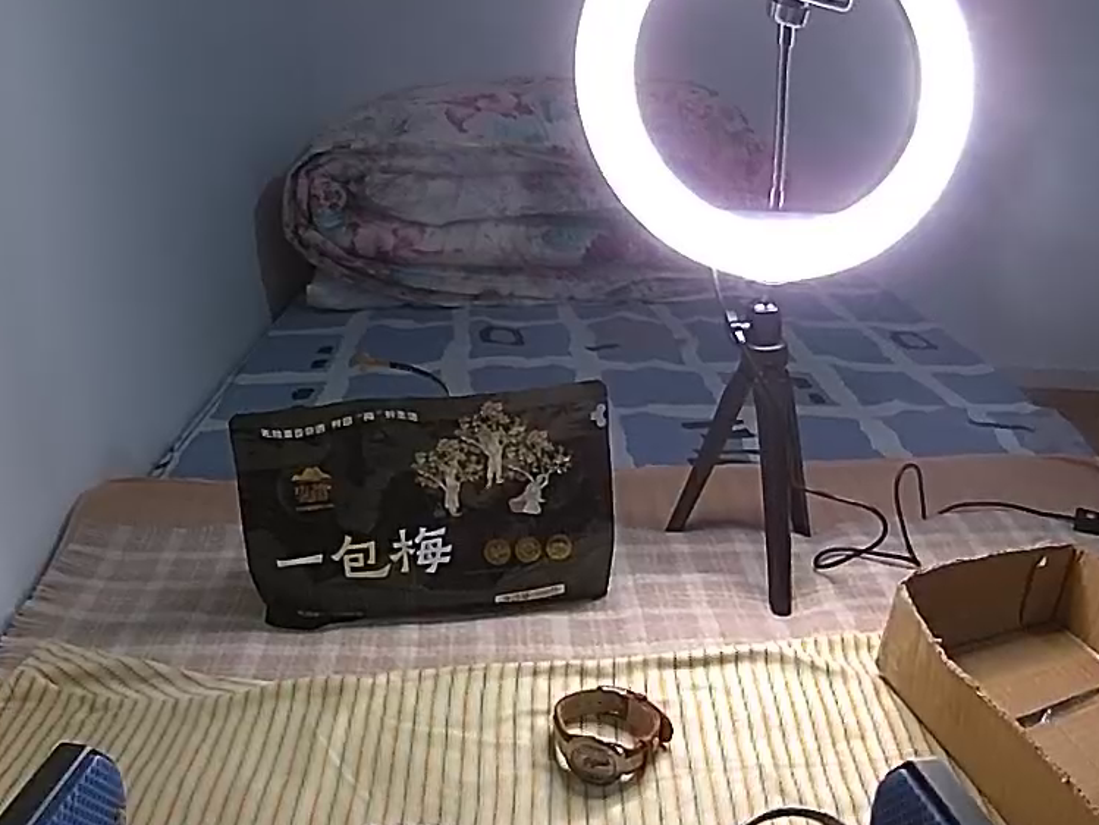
Reading the photo right to left like a line of Arabic text, do you come to the black tripod seen at (765, 379) after or before the photo's centre?
A. before B. after
Answer: A
Would the black tripod seen at (765, 379) appear on the right or left if this photo were shown unmirrored?
A. right B. left
Answer: A
